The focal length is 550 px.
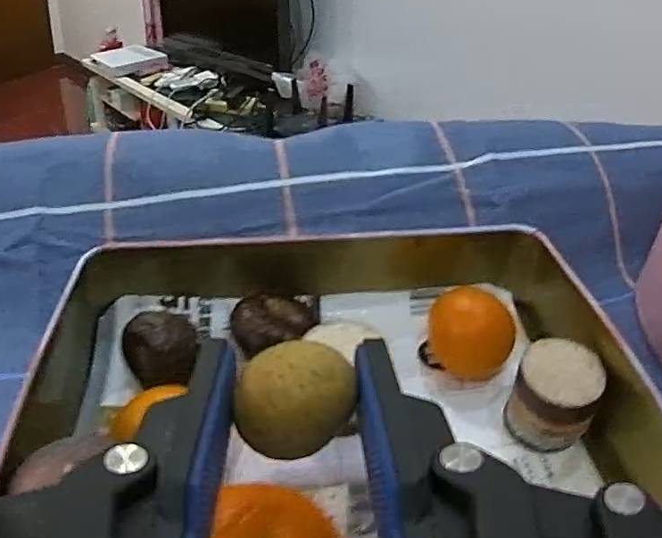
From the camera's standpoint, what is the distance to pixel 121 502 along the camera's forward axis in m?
0.070

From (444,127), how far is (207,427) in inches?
9.55

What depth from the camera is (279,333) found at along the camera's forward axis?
0.203m

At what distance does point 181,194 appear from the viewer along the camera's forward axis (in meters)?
0.257

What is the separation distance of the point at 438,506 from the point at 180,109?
1.551m

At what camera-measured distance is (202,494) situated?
7.8 cm

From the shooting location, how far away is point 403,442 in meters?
0.087

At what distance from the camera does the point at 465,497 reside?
75mm

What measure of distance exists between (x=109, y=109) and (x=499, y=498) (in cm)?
234.1

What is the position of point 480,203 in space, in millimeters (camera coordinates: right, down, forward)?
(76, -32, 269)

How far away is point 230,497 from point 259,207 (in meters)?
0.152

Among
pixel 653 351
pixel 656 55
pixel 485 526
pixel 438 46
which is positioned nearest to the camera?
pixel 485 526

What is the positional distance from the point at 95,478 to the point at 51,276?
19.8 cm

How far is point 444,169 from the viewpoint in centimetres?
27.5

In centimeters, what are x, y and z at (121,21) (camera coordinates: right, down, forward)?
(-112.6, -132.6, 258.6)

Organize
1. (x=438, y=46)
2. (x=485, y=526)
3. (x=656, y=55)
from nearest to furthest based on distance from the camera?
(x=485, y=526)
(x=656, y=55)
(x=438, y=46)

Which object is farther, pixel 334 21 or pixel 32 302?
pixel 334 21

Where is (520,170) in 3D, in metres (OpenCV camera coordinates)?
(0.102, -0.050, 0.276)

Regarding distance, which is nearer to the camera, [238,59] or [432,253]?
[432,253]

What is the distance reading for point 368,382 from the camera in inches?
4.13

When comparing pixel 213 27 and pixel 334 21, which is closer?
pixel 334 21

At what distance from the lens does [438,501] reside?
3.03 inches

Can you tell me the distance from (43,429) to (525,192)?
0.246m
